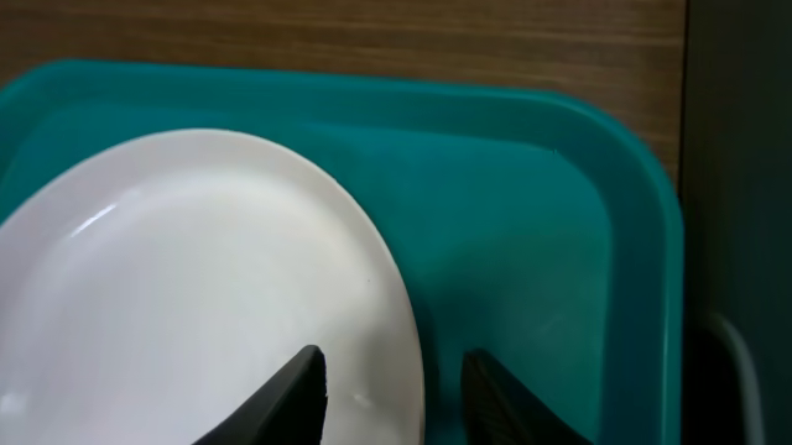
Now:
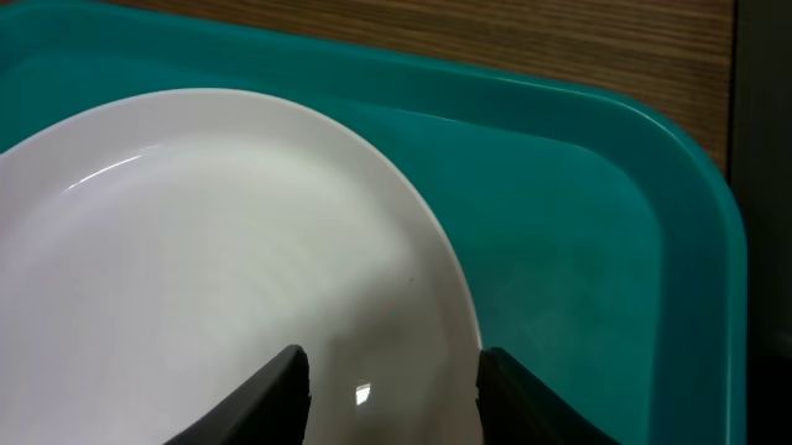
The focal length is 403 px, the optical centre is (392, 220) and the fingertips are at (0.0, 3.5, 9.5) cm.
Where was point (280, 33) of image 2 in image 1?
[249, 71]
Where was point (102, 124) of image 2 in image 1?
[104, 168]
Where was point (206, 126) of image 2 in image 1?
[191, 163]
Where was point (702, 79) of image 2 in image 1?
[654, 63]
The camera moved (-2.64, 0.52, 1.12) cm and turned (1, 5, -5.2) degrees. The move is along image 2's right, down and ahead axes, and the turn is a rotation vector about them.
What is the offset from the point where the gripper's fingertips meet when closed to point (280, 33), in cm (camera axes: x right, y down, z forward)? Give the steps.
In image 1: (249, 71)
Lens distortion: small
Corrected for the turn = (249, 71) rotated by (-1, -5, 5.2) degrees = (224, 60)
Shift in x = 224 - 280 = -56 px
Pixels from centre = 224 - 392 = -168 px
Depth = (focal length * move right - pixels from centre * move ahead) / shift = (403 * (-2.64) - (-168) * 1.12) / (-56) = (-1063.92 - (-188.16)) / (-56) = -875.76 / (-56) = 15.6 cm
Right of the camera = (x - centre x) * depth / focal length = (280 - 392) * 15.6 / 403 = -4.3 cm
Down from the camera = (y - centre y) * depth / focal length = (33 - 220) * 15.6 / 403 = -7.2 cm
Offset = (right, down, depth) - fingertips = (-4.3, -7.2, 15.6) - (0.0, 3.5, 9.5) = (-4.3, -10.7, 6.1) cm
Between the fingers? no
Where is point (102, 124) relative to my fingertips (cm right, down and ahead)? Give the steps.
In image 1: (104, 168)
Lens distortion: small
Corrected for the turn = (104, 168) rotated by (-1, -5, 5.2) degrees = (54, 142)
Shift in x = 54 - 102 = -48 px
Pixels from centre = 54 - 392 = -338 px
Depth = (focal length * move right - pixels from centre * move ahead) / shift = (403 * (-2.64) - (-338) * 1.12) / (-48) = (-1063.92 - (-378.56)) / (-48) = -685.36 / (-48) = 14.3 cm
Right of the camera ~ -10.5 cm
Down from the camera ~ -3.4 cm
Offset = (right, down, depth) - fingertips = (-10.5, -3.4, 14.3) - (0.0, 3.5, 9.5) = (-10.5, -6.9, 4.8) cm
Between the fingers? no
